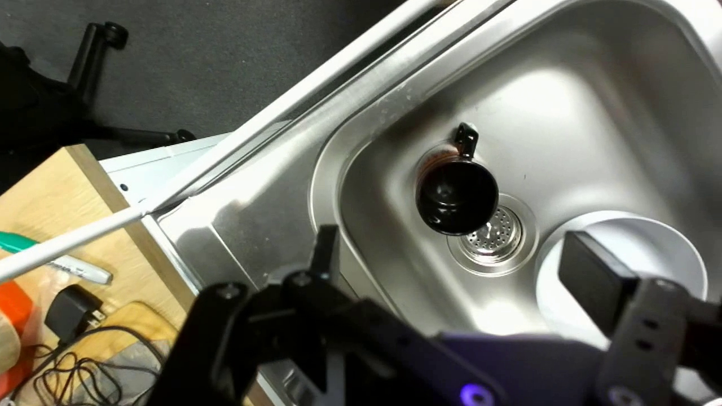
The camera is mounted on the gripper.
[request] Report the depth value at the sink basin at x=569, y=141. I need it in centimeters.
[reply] That's 50.2 cm.
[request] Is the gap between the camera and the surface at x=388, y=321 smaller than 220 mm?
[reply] Yes.
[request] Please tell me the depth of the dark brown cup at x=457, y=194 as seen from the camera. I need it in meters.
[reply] 0.464 m from the camera.
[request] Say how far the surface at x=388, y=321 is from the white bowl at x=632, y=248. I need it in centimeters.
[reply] Somewhere around 53.2 cm.
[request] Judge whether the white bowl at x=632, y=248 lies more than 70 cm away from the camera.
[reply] No.
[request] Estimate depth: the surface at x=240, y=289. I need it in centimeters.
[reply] Maybe 11.0 cm.
